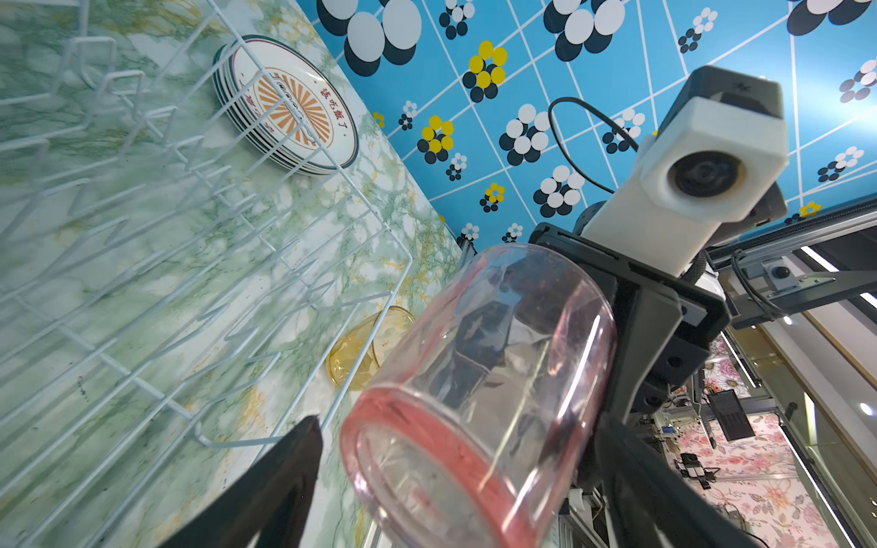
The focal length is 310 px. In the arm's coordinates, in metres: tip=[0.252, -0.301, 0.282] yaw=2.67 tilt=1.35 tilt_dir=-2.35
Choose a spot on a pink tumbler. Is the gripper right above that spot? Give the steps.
Pink tumbler: pixel (467, 429)
Spot straight below the gripper: (455, 431)
Gap right in the image ≈ -0.012 m (measured in the arm's xy plane; from this camera angle, the point appears right of the landing spot)
Gap up in the image ≈ -0.004 m
Image right, in the arm's axes = (cos(yaw), sin(yaw)) = (cos(2.67), sin(2.67)) = (-0.891, 0.454)
Image up, in the arm's axes = (-sin(yaw), cos(yaw)) = (-0.454, -0.891)
Move = gap right × image right + gap up × image up = -0.012 × (-0.891, 0.454) + (-0.004) × (-0.454, -0.891) = (0.013, -0.002) m
Goal = tip + move = (0.252, -0.301) + (0.013, -0.002) = (0.265, -0.303) m
Length of the move = √(0.013² + (-0.002)²) = 0.013 m
Lined up (within 0.02 m)? 0.013 < 0.02, so yes
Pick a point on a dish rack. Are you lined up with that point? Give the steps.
Dish rack: pixel (193, 267)
Spot straight below the gripper: (455, 431)
Gap right in the image ≈ -0.052 m
Gap up in the image ≈ 0.157 m
Image right, in the arm's axes = (cos(yaw), sin(yaw)) = (cos(2.67), sin(2.67)) = (-0.891, 0.454)
Image up, in the arm's axes = (-sin(yaw), cos(yaw)) = (-0.454, -0.891)
Move = gap right × image right + gap up × image up = -0.052 × (-0.891, 0.454) + 0.157 × (-0.454, -0.891) = (-0.025, -0.163) m
Goal = tip + move = (0.252, -0.301) + (-0.025, -0.163) = (0.227, -0.464) m
Length of the move = √((-0.025)² + (-0.163)²) = 0.165 m
Lined up (within 0.02 m)? 0.165 ≥ 0.02, so no
